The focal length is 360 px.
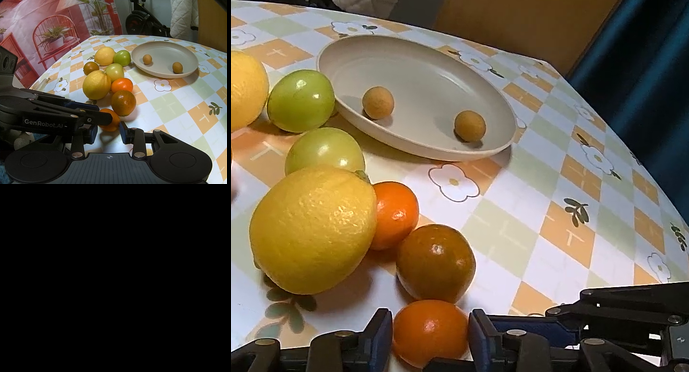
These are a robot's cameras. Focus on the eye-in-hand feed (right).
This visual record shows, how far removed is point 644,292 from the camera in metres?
0.171

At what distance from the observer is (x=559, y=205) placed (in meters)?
0.335

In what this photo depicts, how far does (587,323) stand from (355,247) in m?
0.118

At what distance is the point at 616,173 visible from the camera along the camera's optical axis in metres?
0.462

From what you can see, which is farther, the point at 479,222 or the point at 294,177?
the point at 479,222

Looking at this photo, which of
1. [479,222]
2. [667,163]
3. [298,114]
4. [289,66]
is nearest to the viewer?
[298,114]

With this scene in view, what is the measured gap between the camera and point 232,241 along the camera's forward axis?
16.6 cm

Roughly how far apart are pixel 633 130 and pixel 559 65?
0.718 ft

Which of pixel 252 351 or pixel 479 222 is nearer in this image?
pixel 252 351

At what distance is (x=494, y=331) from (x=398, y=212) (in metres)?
0.096

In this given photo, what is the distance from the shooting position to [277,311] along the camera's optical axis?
15.3cm

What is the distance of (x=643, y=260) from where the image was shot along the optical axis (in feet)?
1.124

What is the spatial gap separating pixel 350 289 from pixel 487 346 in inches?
4.00

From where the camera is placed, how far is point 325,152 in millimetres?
189

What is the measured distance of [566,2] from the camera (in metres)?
0.658

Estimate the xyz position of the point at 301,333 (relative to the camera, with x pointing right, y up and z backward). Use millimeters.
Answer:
(-77, -71, -152)

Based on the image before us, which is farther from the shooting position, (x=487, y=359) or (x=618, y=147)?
(x=618, y=147)

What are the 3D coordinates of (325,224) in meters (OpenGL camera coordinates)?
(-0.055, -0.015, -0.140)

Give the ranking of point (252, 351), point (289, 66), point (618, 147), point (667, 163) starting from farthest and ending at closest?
point (667, 163)
point (618, 147)
point (289, 66)
point (252, 351)

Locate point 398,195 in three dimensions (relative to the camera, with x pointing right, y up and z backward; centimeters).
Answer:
(-3.4, -0.6, -19.8)

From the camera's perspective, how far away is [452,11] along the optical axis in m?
0.699

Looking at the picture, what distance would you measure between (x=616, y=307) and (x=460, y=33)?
0.691 metres

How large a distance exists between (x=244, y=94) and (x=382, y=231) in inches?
5.06
